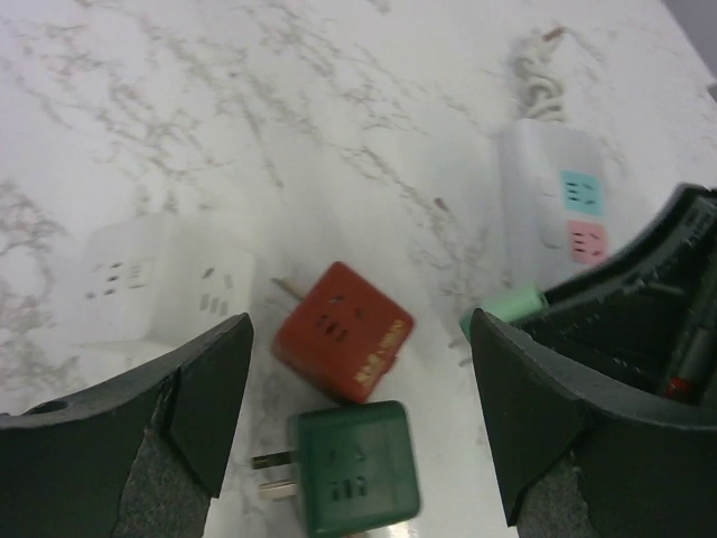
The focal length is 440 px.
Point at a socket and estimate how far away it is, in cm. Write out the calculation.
Position in the image: (555, 202)
Edge pixels: (503, 207), (607, 197)
Apparent size = √((607 − 503)² + (207 − 197)²) = 104 px
Real size ≈ 8.0 cm
Distance = focal length × real size ÷ apparent size = 440 × 8.0 ÷ 104 = 33.8 cm
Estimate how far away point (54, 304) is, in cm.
24.3
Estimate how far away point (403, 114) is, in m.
0.351
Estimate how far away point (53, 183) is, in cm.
26.3
